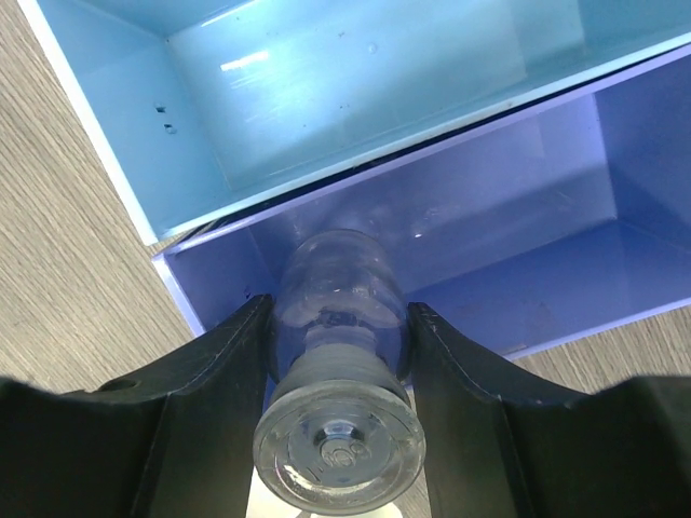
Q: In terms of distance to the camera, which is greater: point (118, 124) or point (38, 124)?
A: point (38, 124)
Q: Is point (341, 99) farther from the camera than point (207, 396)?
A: Yes
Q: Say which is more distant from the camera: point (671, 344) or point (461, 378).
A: point (671, 344)
